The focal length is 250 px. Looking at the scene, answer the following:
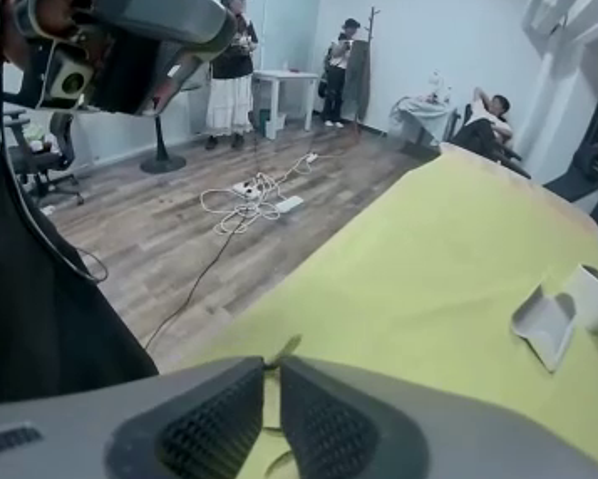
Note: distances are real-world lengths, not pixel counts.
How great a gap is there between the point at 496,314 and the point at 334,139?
3.038 meters

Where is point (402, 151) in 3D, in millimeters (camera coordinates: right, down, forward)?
(1389, -1145, 3136)

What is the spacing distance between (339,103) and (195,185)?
8.299 feet

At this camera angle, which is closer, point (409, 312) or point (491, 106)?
point (409, 312)

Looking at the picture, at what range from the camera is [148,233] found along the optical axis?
1.364 m

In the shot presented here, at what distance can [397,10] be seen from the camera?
2.327 m

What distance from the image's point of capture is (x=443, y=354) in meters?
0.262

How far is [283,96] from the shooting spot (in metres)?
2.963

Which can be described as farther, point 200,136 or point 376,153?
point 376,153

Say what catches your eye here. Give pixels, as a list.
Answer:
- case (545,320)

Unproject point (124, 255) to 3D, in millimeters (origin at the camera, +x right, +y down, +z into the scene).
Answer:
(-964, 98, 1204)

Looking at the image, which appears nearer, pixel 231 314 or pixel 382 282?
pixel 382 282

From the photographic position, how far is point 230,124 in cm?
230.3

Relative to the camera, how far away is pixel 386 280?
0.342 meters

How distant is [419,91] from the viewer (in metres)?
2.718

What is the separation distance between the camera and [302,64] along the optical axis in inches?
123.87

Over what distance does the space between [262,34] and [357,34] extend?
128.2cm

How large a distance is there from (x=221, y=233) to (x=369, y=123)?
2850mm
